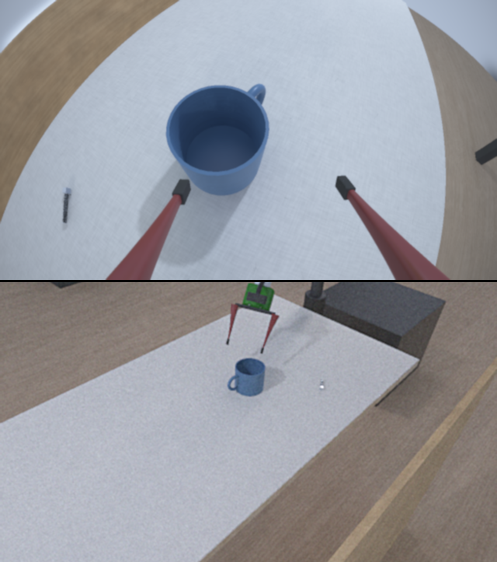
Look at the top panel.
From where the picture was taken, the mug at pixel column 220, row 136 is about 24.8 cm away.
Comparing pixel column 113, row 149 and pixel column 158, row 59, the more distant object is pixel column 158, row 59.
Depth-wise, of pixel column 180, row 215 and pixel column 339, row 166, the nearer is pixel column 180, row 215.
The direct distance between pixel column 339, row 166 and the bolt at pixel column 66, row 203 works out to 35.7 cm.
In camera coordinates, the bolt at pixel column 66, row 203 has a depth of 18.8 cm.
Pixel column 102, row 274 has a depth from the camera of 16.3 cm.
